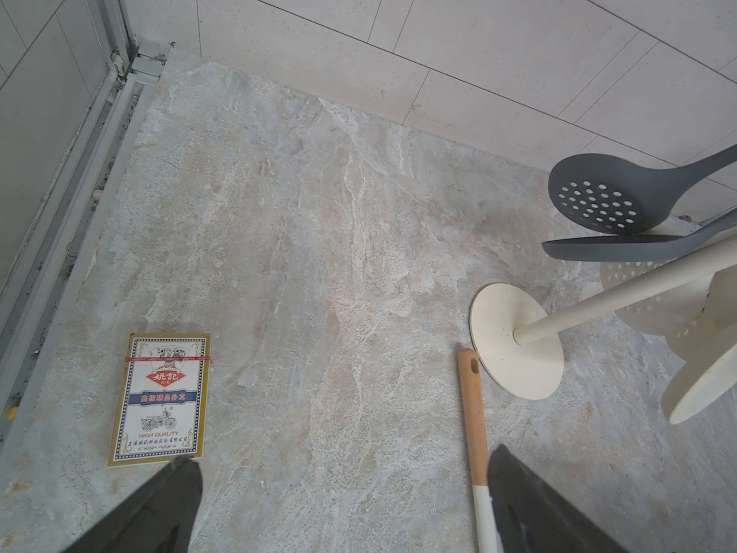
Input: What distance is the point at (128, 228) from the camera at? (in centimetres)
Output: 27.1 cm
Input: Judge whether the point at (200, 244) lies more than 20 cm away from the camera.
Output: yes
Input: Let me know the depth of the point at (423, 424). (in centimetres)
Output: 30.3 cm
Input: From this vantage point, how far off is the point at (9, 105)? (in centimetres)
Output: 23.6 cm
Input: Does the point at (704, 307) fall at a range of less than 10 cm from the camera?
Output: no
